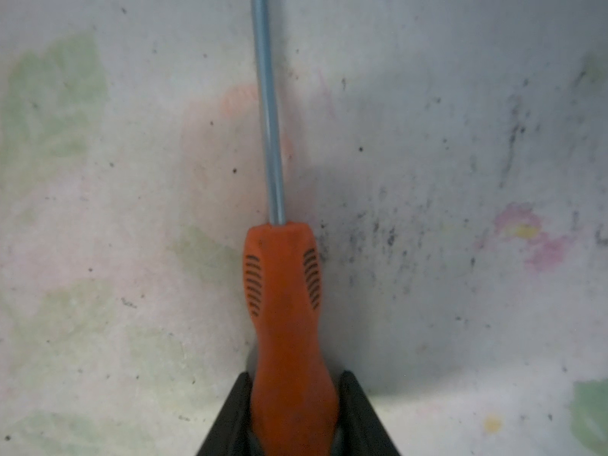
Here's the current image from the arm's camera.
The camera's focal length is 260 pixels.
Distance from camera: which is greater, the point at 488,316 or the point at 262,334?
the point at 488,316

Please tell me the depth of the point at 216,198 as seen from the camera. A rough figure will do.
83 mm

Estimate the camera's range to the point at 65,104. A rough figure will do.
77 mm

